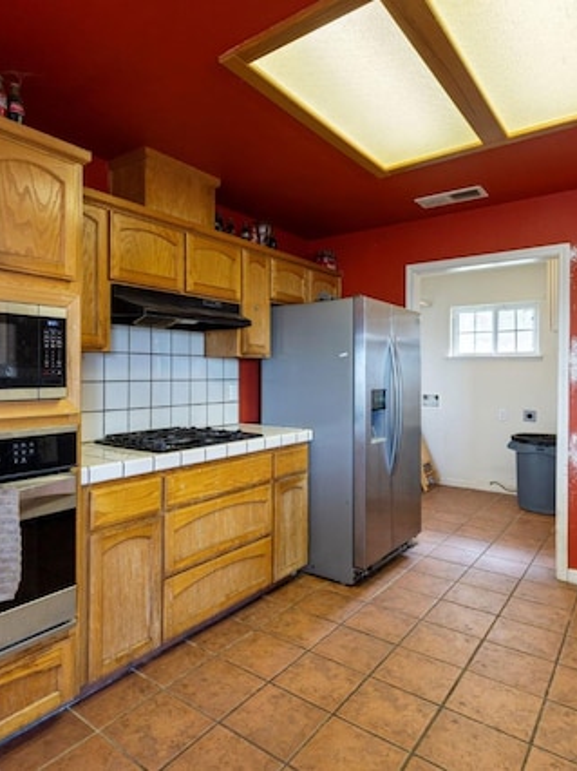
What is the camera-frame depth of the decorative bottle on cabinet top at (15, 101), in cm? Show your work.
Edge pixels: (17, 79), (16, 122)
True size across the view ≈ 14.7 cm
Apparent size = √((17 − 16)² + (122 − 79)²) = 43 px
Focal length ≈ 490 px
Distance from the camera = focal length × true size ÷ apparent size = 490 × 14.7 ÷ 43 = 167.5 cm
